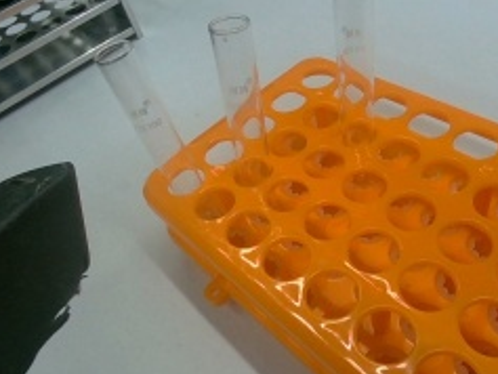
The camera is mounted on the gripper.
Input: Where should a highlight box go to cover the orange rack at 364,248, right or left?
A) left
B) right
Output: B) right
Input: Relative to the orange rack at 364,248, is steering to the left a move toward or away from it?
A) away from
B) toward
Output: A) away from
